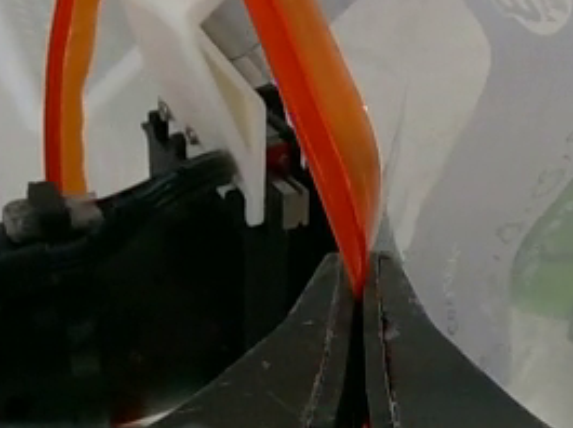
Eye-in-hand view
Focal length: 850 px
> What's the camera depth reading for the spot at pixel <336, 87> (millimetres)? Roughly is fine.
Seen from the camera, the spot at pixel <336, 87> lies at a depth of 128 mm.
> What's the camera depth reading for the spot at pixel <78, 290> (millimetres)? Roughly is fine.
Seen from the camera, the spot at pixel <78, 290> lies at a depth of 197 mm.
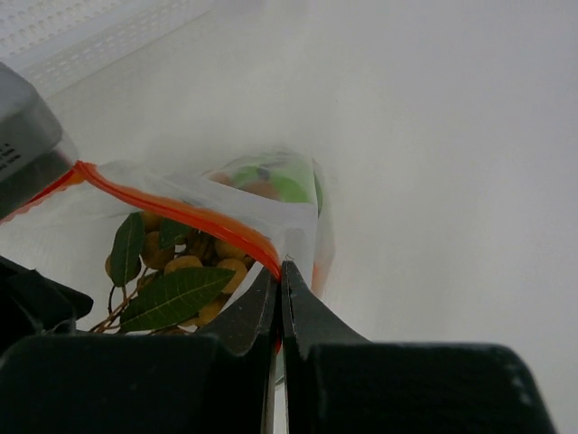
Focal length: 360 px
> What's the camera depth reading for the spot at pixel <151, 266> (millimetres)? Roughly is fine.
Seen from the camera, the spot at pixel <151, 266> lies at a depth of 237 mm.
> What's the camera depth reading for the spot at pixel <260, 326> (millimetres)? Roughly is fine.
Seen from the camera, the spot at pixel <260, 326> lies at a depth of 81 mm.
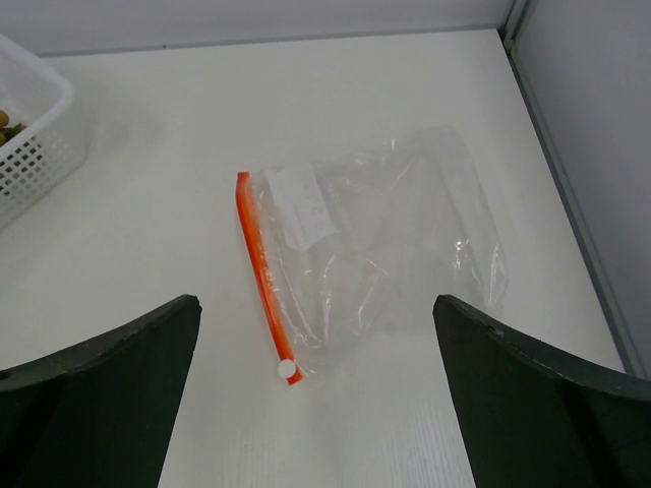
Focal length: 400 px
> What's the camera depth reading for the spot at pixel <222, 417> (millimetres)? Roughly is fine.
Seen from the camera, the spot at pixel <222, 417> lies at a depth of 377 mm.
> What's the camera depth reading for the spot at pixel <374, 451> (millimetres)? Roughly is fine.
Seen from the camera, the spot at pixel <374, 451> lies at a depth of 359 mm.
